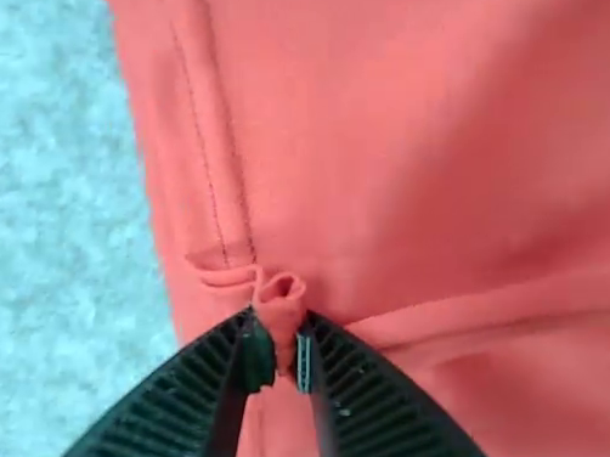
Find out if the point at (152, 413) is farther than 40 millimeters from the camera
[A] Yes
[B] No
A
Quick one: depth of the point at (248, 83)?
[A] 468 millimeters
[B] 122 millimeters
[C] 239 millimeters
B
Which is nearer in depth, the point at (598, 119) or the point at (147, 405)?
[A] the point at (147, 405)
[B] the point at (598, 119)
A
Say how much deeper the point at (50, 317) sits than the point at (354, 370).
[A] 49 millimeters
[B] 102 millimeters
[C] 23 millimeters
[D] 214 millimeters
A
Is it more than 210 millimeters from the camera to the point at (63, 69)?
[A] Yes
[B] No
B
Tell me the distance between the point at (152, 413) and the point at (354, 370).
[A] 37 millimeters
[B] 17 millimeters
A
